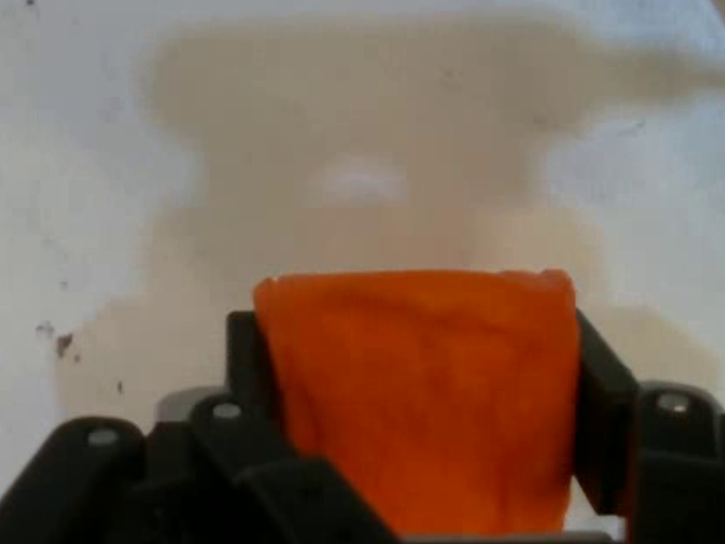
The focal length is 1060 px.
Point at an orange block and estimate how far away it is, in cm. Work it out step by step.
Location: (419, 395)
Edge pixels: (280, 403), (574, 403)
Span in pixels = 574 - 280 = 294 px
Physical span ≈ 4.3 cm
Depth = focal length · physical span / span in pixels = 1060 · 4.3 / 294 = 15.5 cm
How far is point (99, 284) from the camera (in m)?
0.261
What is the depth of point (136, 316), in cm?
26.0
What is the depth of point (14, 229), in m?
0.265
